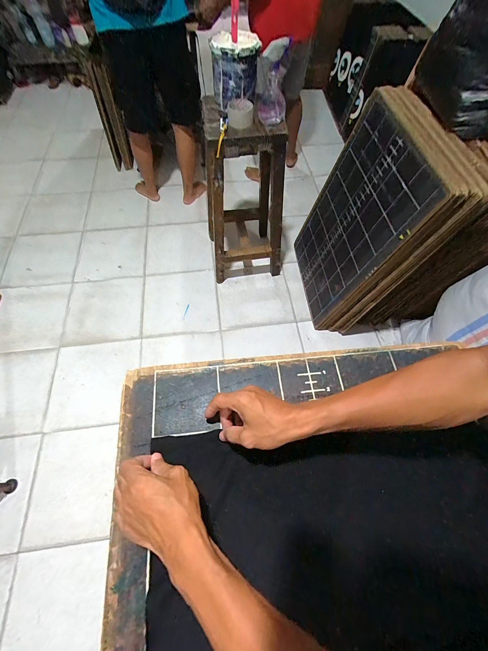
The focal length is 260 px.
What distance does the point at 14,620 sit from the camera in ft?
2.90

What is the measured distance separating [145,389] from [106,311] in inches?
46.15

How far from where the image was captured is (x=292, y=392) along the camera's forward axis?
1.397 feet

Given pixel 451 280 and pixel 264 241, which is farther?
pixel 264 241

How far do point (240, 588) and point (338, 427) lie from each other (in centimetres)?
18.4

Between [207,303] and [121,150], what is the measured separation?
143.6cm

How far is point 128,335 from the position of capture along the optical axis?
138.3 cm

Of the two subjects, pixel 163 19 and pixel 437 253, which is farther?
pixel 163 19

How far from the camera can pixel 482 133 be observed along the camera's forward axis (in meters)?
0.78

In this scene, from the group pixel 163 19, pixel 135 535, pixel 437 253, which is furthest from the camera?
pixel 163 19

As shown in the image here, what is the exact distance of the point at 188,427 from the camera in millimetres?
395

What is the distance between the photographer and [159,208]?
6.117ft

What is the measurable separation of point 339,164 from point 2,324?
6.071 feet

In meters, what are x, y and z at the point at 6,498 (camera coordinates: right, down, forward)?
(-0.934, 0.682, 1.037)

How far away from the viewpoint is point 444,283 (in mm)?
1100

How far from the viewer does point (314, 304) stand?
4.432ft

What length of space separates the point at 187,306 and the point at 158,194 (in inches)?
43.00

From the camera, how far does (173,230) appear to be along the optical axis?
1624 mm

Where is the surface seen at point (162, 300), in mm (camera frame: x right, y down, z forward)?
(-455, -139, 1474)

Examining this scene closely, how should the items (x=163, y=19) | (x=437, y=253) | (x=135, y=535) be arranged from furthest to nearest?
(x=163, y=19), (x=437, y=253), (x=135, y=535)

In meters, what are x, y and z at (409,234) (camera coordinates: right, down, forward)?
(0.523, -0.289, 0.833)

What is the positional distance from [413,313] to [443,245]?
484mm

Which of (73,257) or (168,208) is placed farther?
(168,208)
